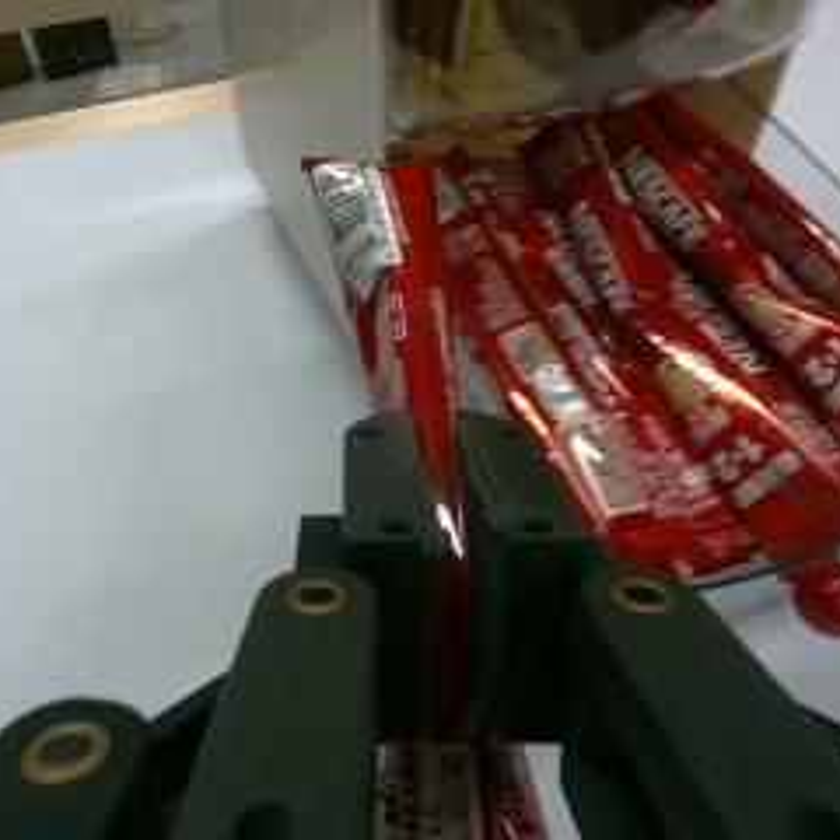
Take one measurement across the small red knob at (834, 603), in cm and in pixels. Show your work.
True size ≈ 1.6 cm
Edge pixels: (834, 561), (834, 635)
Size in the image = 635 − 561 = 74 px
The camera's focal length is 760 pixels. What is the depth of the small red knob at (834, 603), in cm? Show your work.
Distance = focal length × true size ÷ size in the image = 760 × 1.6 ÷ 74 = 16.4 cm
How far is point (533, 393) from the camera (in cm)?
17.9
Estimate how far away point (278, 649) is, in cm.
6.4
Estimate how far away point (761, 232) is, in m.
0.213
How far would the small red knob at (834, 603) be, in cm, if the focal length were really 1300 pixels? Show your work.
Distance = focal length × true size ÷ size in the image = 1300 × 1.6 ÷ 74 = 28.1 cm
